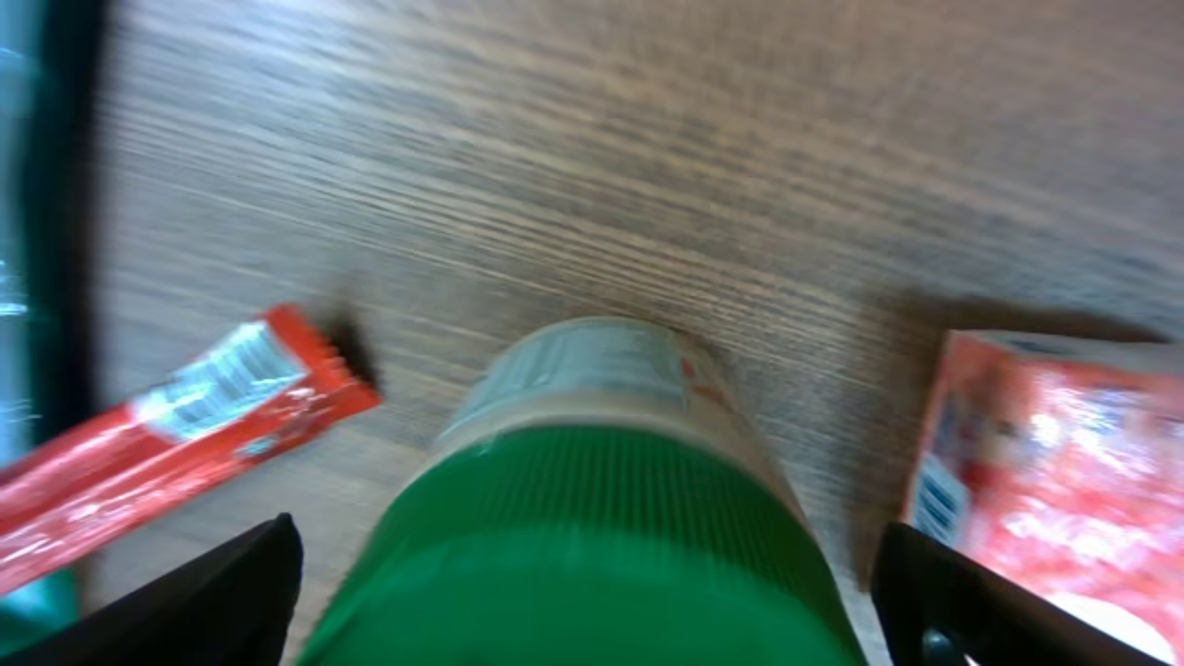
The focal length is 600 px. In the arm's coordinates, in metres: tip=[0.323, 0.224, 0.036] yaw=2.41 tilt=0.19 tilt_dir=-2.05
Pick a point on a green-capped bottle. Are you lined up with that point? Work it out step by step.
Green-capped bottle: at (592, 500)
Where the gripper would land: (596, 430)
Gap right in the image ≈ 0.002 m
Gap up in the image ≈ 0.023 m (measured parallel to the ground, though from here the point appears below the landing spot)
Image right, in the arm's axes = (cos(yaw), sin(yaw)) = (cos(2.41), sin(2.41)) = (-0.744, 0.668)
Image up, in the arm's axes = (-sin(yaw), cos(yaw)) = (-0.668, -0.744)
Move = gap right * image right + gap up * image up = 0.002 * (-0.744, 0.668) + 0.023 * (-0.668, -0.744) = (-0.017, -0.016) m
Target = tip + move = (0.323, 0.224) + (-0.017, -0.016) = (0.306, 0.208) m
Length of the move = sqrt((-0.017)^2 + (-0.016)^2) = 0.023 m
Lined up (within 0.02 m)? 0.023 >= 0.02, so no
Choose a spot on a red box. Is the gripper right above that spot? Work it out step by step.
Red box: at (1036, 461)
Where the gripper would land: (596, 430)
Gap right in the image ≈ 0.079 m
Gap up in the image ≈ 0.009 m (measured parallel to the ground, though from here the point appears below the landing spot)
Image right, in the arm's axes = (cos(yaw), sin(yaw)) = (cos(2.41), sin(2.41)) = (-0.744, 0.668)
Image up, in the arm's axes = (-sin(yaw), cos(yaw)) = (-0.668, -0.744)
Move = gap right * image right + gap up * image up = 0.079 * (-0.744, 0.668) + 0.009 * (-0.668, -0.744) = (-0.065, 0.046) m
Target = tip + move = (0.323, 0.224) + (-0.065, 0.046) = (0.258, 0.270) m
Length of the move = sqrt((-0.065)^2 + 0.046^2) = 0.080 m
Lined up (within 0.02 m)? 0.080 >= 0.02, so no
